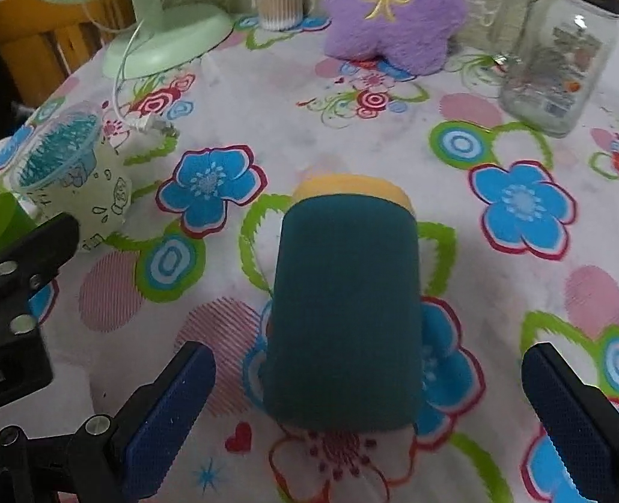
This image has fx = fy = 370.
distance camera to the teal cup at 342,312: 13.6 centimetres
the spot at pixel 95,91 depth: 34.4 centimetres
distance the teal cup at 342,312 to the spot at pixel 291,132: 17.8 centimetres
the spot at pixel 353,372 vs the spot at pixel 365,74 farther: The spot at pixel 365,74
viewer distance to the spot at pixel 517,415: 15.2 centimetres
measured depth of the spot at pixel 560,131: 25.0 centimetres
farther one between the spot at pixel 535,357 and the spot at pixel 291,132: The spot at pixel 291,132
